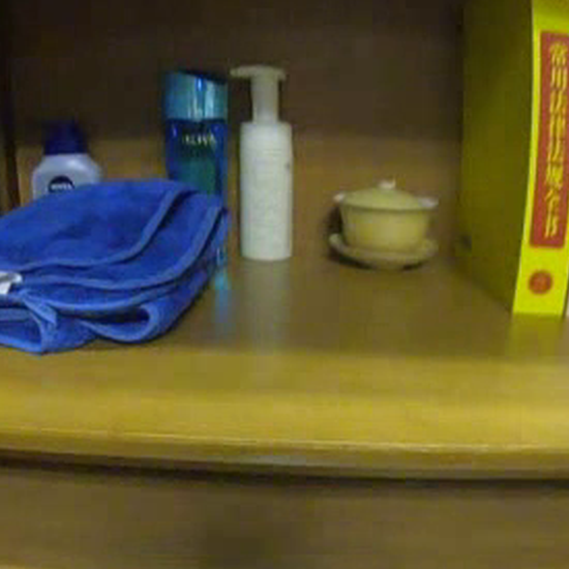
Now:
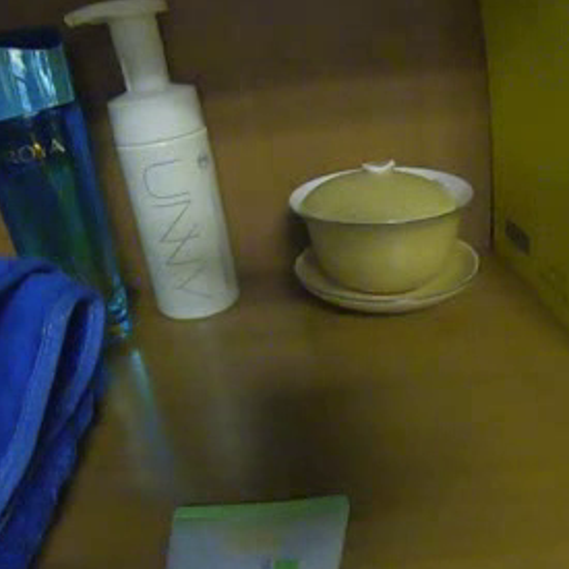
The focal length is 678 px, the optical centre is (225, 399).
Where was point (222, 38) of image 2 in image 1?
[315, 98]
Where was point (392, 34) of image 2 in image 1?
[408, 118]
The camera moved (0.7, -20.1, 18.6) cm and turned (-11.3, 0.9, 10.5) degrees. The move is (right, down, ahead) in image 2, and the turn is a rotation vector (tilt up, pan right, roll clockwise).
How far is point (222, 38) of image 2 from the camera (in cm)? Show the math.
In image 1: (315, 98)
Lens distortion: too large to triangulate
Depth by eye ≈ 29.2 cm
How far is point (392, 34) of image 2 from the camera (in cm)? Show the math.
In image 1: (408, 118)
Lens distortion: too large to triangulate
Depth by eye ≈ 28.7 cm
